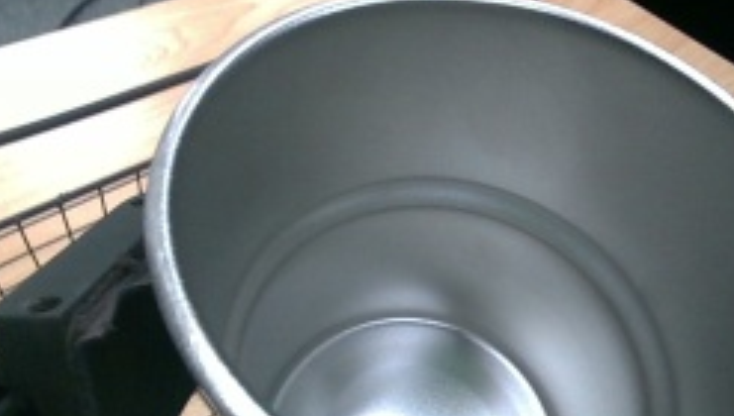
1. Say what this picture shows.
The picture shows a close view into an empty metal container on a light wooden surface, with a dark object and a wire grid beside it.
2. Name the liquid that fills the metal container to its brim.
None; the container looks empty.
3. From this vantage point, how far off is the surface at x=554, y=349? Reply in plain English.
In camera coordinates, the surface at x=554, y=349 has a depth of 4.5 in.
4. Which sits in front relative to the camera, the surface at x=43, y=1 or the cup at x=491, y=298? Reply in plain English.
Of the surface at x=43, y=1 and the cup at x=491, y=298, the shallower in depth is the cup at x=491, y=298.
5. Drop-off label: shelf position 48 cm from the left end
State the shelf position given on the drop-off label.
The label gives a shelf position of 48 cm from the left end.
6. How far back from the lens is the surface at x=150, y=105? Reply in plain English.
From the lens, the surface at x=150, y=105 is about 14.6 in away.
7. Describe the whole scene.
A round, silver-grey metal container, seen from above at an angle, takes up most of the view, and its inside looks empty. It stands by pale wooden slats, with a dark wire grid at the left. A dark object with a worn-looking edge sits at the lower left.
